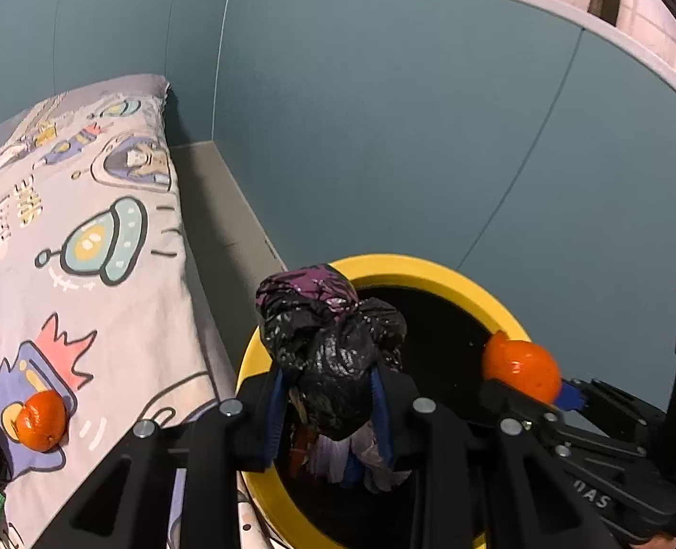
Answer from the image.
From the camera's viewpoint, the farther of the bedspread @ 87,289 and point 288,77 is point 288,77.
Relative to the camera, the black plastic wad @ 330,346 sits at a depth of nine centimetres.
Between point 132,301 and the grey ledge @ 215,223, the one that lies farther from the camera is the grey ledge @ 215,223.
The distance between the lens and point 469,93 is thirty centimetres.
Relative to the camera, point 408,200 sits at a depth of forty-five centimetres.
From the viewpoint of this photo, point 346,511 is twenty-six centimetres away.
